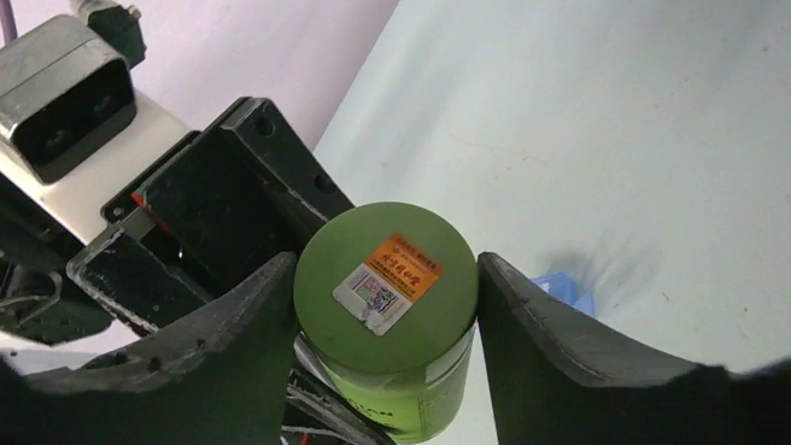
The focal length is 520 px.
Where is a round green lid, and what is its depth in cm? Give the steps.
Pixel: (376, 227)
Edge pixels: (385, 203), (385, 373)
Apparent span = 373 - 203 = 170 px
Physical span ≈ 4.6 cm
Depth = focal length * physical span / apparent span = 520 * 4.6 / 170 = 14.1 cm
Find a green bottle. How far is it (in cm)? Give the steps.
Pixel: (387, 271)
Edge pixels: (300, 323), (472, 323)
Apparent span = 472 - 300 = 172 px
Physical span ≈ 4.2 cm
Depth = focal length * physical span / apparent span = 520 * 4.2 / 172 = 12.7 cm
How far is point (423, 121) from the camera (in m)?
0.654
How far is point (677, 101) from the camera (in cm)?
43.8
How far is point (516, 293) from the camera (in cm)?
10.9
